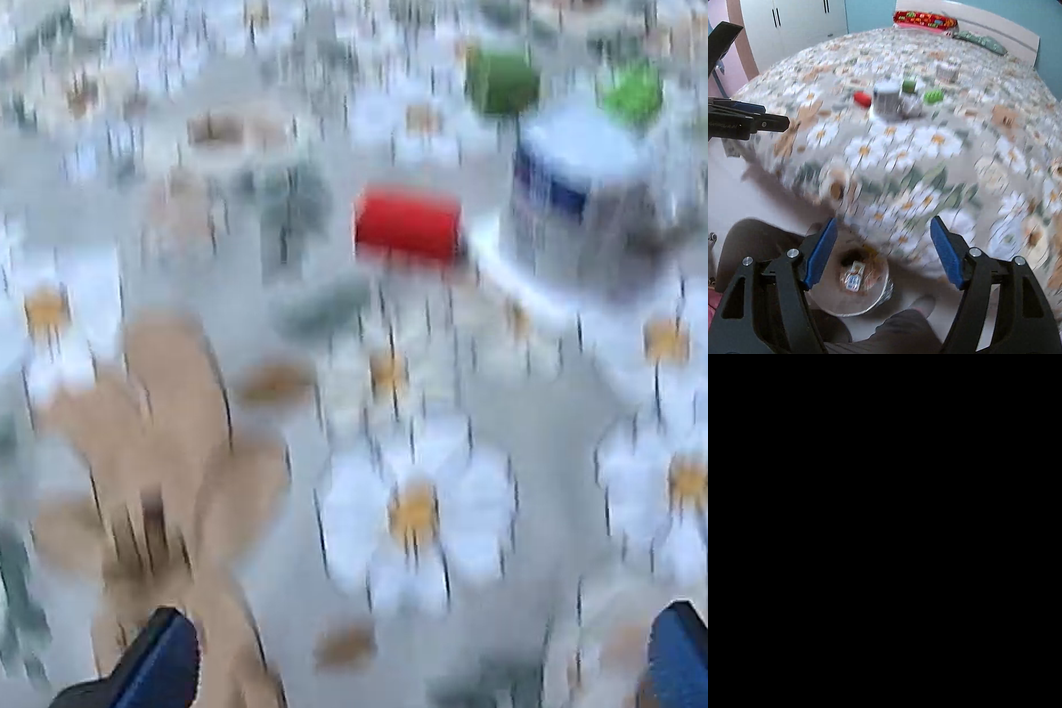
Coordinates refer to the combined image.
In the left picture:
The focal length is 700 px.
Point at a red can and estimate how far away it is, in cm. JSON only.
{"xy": [409, 229], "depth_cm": 26.8}
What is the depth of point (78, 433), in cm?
23.9
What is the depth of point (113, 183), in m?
0.30
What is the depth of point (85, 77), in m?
0.36
